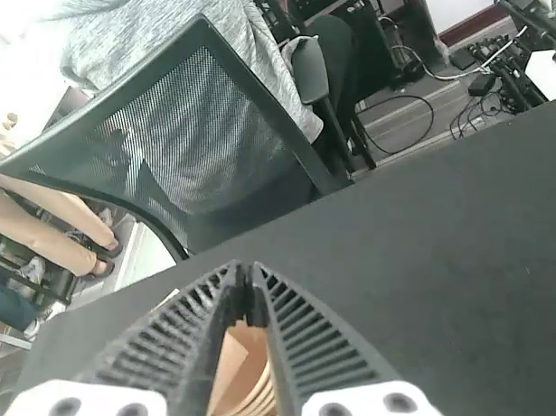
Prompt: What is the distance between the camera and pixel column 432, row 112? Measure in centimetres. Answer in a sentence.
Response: Pixel column 432, row 112 has a depth from the camera of 140.6 cm.

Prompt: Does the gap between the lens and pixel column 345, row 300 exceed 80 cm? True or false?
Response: false

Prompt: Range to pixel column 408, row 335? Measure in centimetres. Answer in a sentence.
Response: Pixel column 408, row 335 appears at a camera distance of 36.1 cm.

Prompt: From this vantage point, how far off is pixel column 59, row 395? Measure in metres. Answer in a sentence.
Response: The estimated depth of pixel column 59, row 395 from the camera is 0.074 m.

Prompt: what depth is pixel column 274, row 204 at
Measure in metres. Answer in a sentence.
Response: Pixel column 274, row 204 lies at roughly 0.853 m from the camera.

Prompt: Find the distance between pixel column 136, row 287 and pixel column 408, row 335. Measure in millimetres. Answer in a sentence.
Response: The distance of pixel column 136, row 287 from pixel column 408, row 335 is about 451 mm.

